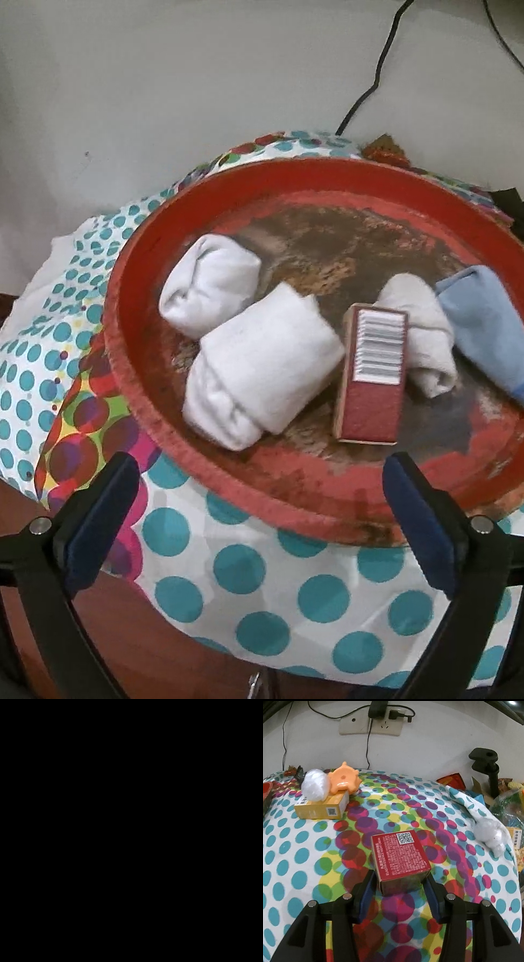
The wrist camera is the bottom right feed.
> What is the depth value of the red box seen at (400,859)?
9.6 centimeters
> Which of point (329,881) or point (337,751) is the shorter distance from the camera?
point (329,881)
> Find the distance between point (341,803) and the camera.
17.0 centimeters
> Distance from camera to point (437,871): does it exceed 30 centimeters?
no
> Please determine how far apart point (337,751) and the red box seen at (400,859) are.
36.3 centimeters
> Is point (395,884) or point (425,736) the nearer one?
point (395,884)
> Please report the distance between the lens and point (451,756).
28.4 centimeters
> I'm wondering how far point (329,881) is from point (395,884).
7.7 centimeters
